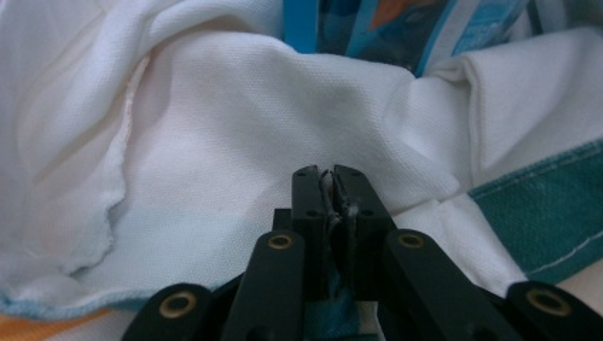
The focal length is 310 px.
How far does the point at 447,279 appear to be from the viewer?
0.06m

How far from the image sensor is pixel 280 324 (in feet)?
0.17

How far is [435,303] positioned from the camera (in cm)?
5.6
